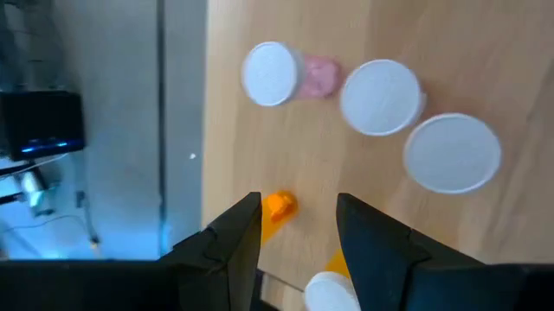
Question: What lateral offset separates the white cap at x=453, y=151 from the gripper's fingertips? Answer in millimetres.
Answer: Right 45 mm.

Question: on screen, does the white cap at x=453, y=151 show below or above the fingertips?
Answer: Above.

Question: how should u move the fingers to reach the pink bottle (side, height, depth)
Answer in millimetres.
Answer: Left 7 mm, up 48 mm and forward 20 mm.

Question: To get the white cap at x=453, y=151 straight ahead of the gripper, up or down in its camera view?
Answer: Up.

